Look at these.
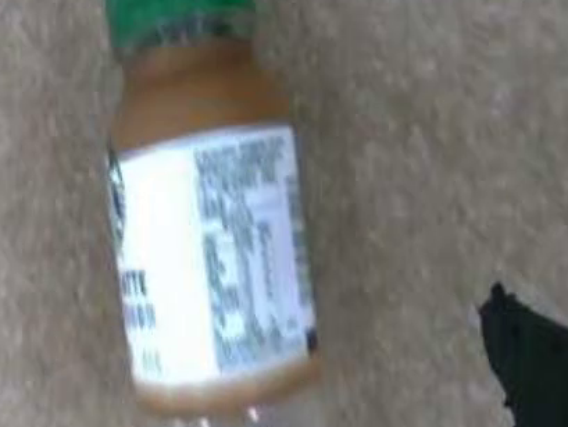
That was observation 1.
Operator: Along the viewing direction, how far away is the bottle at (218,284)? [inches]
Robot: 7.1 inches
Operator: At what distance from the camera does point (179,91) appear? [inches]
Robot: 7.3 inches
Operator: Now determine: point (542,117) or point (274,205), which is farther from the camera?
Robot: point (542,117)
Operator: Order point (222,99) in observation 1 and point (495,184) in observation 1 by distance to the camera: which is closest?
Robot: point (222,99) in observation 1
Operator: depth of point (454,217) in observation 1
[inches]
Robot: 8.7 inches
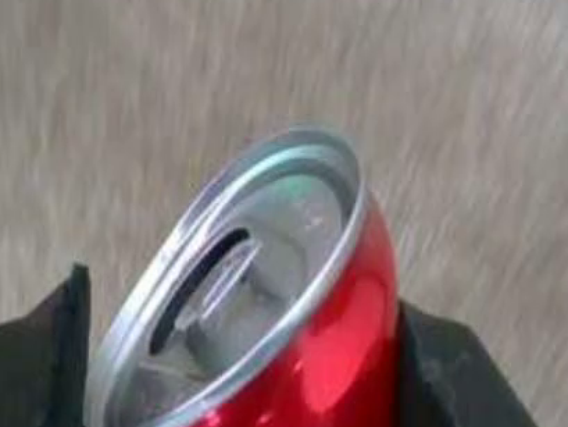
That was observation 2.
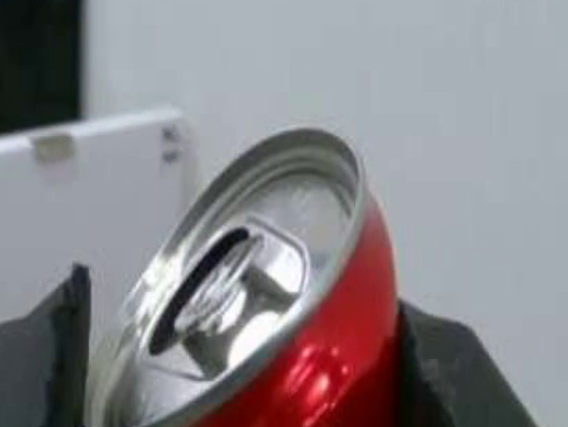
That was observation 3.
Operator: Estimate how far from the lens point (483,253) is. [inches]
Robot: 21.8 inches
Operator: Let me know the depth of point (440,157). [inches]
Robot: 22.5 inches
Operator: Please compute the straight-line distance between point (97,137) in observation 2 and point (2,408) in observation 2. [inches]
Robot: 7.2 inches
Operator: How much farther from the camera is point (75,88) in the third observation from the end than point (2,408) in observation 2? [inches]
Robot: 5.1 inches
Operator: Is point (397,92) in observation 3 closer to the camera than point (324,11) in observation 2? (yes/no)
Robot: no
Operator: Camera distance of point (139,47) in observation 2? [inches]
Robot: 10.6 inches
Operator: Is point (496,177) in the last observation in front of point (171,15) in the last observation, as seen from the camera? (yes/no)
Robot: yes
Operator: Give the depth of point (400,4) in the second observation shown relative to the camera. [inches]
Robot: 10.7 inches
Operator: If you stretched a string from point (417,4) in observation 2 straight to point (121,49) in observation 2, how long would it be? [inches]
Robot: 4.4 inches
